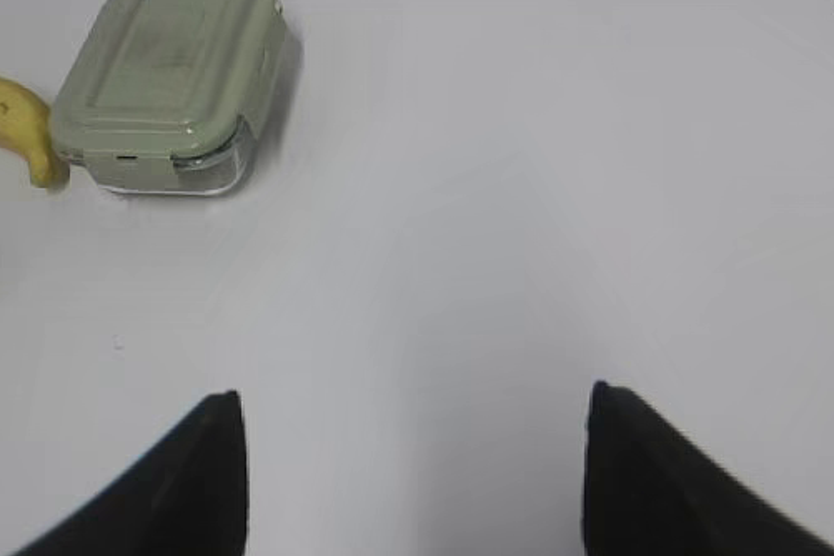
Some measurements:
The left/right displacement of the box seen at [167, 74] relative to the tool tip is one hundred twenty-one millimetres to the left.
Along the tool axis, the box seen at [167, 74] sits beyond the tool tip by three hundred thirty-two millimetres.
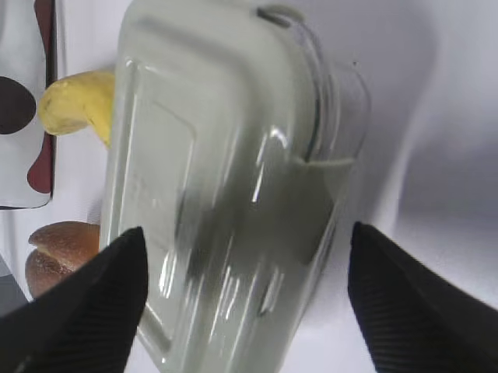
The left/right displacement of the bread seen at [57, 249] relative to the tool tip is one hundred thirty-one millimetres to the left.
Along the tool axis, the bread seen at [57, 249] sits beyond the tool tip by one hundred twenty-eight millimetres.
